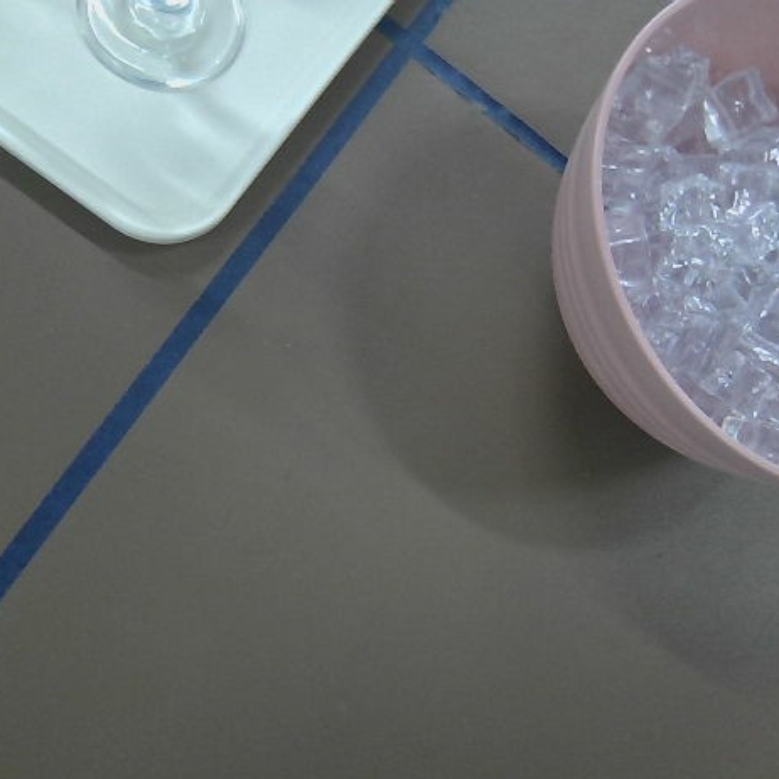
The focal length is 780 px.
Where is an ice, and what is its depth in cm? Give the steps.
Position in the image: (739, 105)
Endpoints: (720, 81), (747, 133)
Span in pixels = √((747 − 720)² + (133 − 81)²) = 59 px
True span ≈ 2.5 cm
Depth = focal length × true span ÷ span in pixels = 780 × 2.5 ÷ 59 = 33.1 cm
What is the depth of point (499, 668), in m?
0.33
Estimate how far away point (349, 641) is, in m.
0.32
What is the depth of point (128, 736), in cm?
29.1
